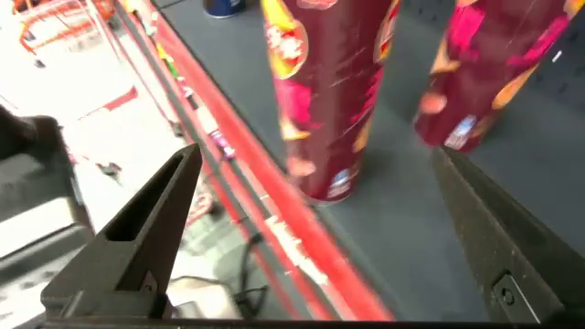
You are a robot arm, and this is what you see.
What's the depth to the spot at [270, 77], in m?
0.379
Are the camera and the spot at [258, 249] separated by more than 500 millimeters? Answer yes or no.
yes
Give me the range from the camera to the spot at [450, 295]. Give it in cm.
22.3
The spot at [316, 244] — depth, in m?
0.265
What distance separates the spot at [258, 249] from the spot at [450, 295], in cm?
99.0
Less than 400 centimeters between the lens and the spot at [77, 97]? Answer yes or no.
yes
